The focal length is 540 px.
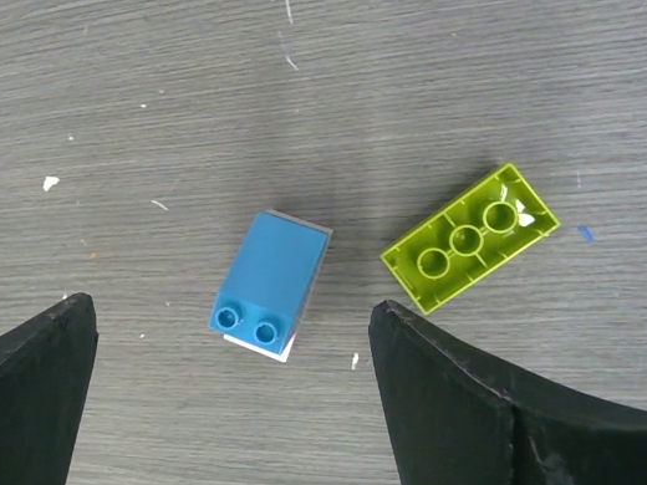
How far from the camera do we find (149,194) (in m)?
0.267

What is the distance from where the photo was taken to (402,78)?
9.80 inches

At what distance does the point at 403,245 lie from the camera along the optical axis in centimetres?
24.1

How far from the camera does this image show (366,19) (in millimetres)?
248

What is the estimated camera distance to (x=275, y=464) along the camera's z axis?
27.4cm

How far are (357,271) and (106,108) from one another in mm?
152

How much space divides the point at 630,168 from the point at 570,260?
0.145 feet

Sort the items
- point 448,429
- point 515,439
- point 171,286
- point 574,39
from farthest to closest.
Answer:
point 171,286 > point 574,39 > point 448,429 > point 515,439

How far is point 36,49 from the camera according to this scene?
26.5cm

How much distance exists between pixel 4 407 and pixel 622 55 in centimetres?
25.7

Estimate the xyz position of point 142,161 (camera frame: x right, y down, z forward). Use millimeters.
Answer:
(-93, -42, 265)

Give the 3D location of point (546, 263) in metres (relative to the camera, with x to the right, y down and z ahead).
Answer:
(0.096, 0.009, 0.250)

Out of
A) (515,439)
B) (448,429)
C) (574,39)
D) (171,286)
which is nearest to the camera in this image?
(515,439)

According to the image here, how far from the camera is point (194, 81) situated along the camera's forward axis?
0.259 meters

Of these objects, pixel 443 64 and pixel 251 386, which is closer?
pixel 443 64

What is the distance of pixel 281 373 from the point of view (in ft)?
0.881

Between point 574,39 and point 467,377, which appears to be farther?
point 574,39

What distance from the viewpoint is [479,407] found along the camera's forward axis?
0.085 metres

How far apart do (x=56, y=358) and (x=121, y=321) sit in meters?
0.173

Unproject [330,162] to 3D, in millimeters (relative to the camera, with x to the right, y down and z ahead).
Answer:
(2, -38, 256)

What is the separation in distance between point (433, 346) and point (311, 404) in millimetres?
175

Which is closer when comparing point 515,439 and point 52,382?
point 515,439

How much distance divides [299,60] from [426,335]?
0.579 ft
